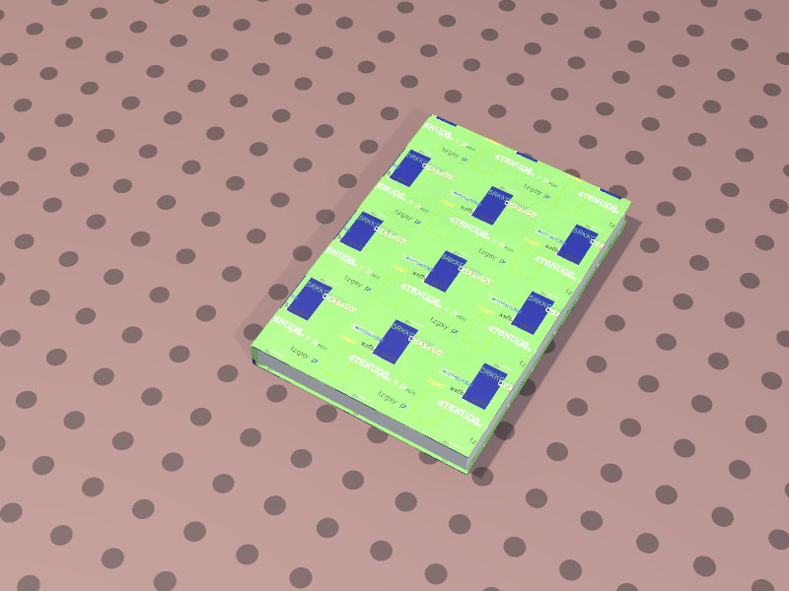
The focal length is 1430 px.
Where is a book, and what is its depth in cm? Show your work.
Pixel: (443, 291)
Edges: (347, 222), (545, 348)
Apparent span = √((545 - 347)² + (348 - 222)²) = 235 px
Physical span ≈ 13.5 cm
Depth = focal length · physical span / apparent span = 1430 · 13.5 / 235 = 82.1 cm
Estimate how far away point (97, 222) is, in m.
0.84
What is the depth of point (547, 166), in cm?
84.5
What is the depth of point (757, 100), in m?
0.90
